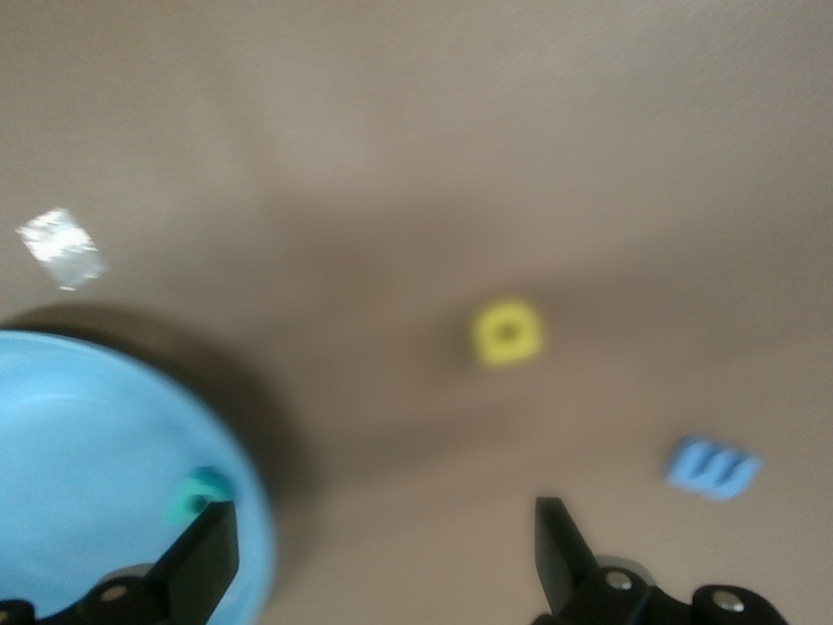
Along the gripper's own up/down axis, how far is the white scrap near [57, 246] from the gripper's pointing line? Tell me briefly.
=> Roughly 8.8 centimetres up.
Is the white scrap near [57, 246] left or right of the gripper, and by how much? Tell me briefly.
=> About 14.6 centimetres to the left, I think.
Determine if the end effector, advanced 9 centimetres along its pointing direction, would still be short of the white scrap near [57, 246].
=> no
